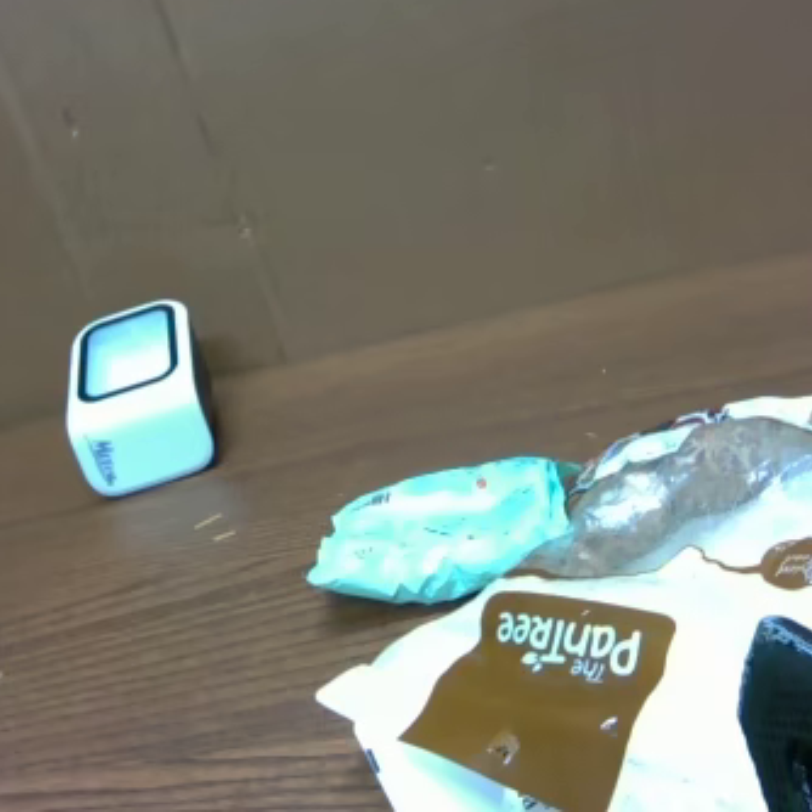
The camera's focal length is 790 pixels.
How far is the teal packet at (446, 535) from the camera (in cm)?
36.6
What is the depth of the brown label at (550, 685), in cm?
24.5
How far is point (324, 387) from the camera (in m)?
0.600
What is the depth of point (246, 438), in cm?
56.3
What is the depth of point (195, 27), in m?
0.554
